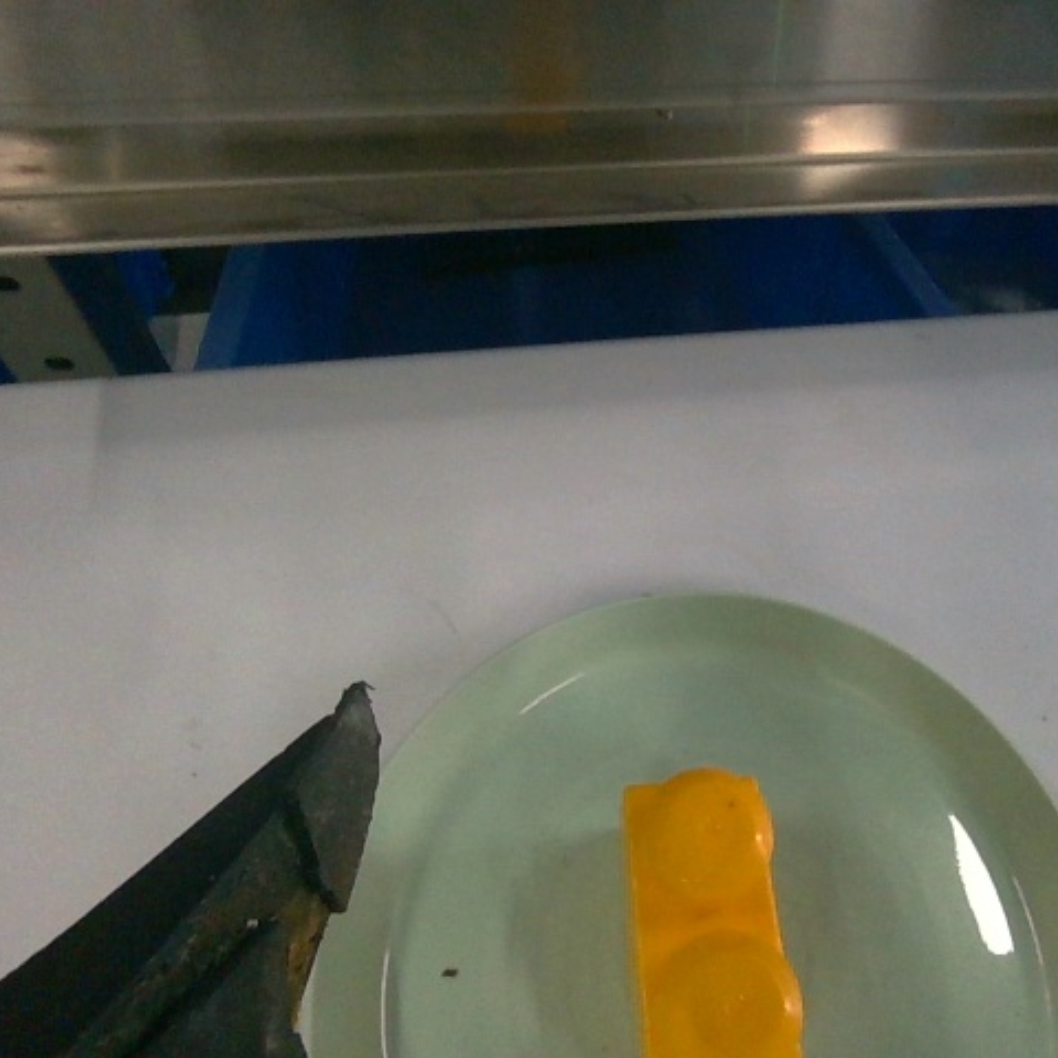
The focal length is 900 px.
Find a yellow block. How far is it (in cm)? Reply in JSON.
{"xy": [717, 986], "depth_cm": 16.2}
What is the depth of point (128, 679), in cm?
24.7
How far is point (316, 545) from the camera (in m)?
0.276
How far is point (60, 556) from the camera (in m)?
0.268
